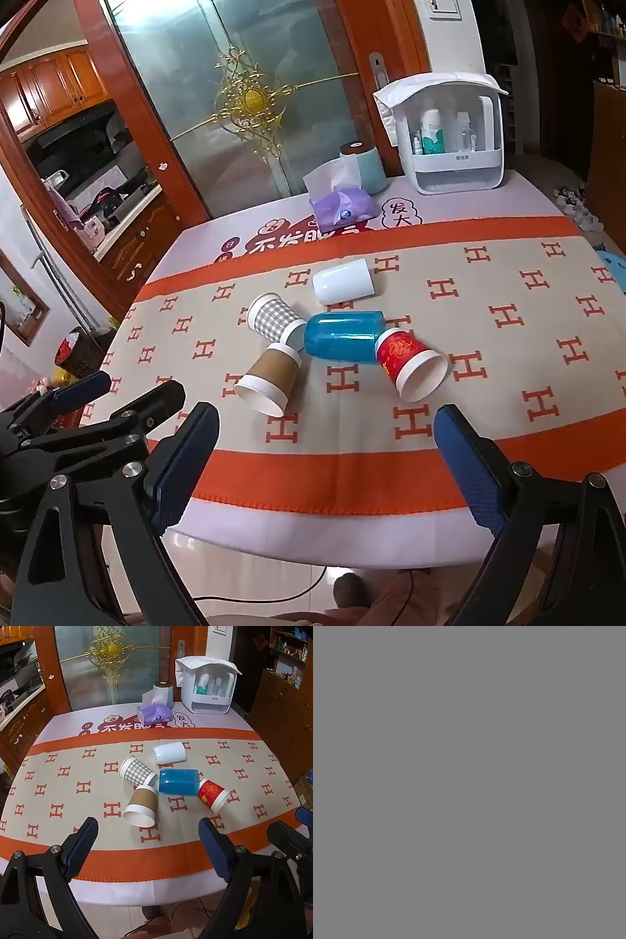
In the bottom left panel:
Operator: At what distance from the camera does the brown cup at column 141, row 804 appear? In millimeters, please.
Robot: 320
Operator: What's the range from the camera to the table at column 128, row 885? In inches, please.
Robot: 10.5
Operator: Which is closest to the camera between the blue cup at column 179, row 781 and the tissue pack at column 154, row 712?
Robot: blue cup
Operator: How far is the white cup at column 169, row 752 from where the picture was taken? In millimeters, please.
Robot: 441
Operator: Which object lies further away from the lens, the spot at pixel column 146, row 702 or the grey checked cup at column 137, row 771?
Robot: spot at pixel column 146, row 702
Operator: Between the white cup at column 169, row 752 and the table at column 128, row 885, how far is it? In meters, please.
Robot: 0.378
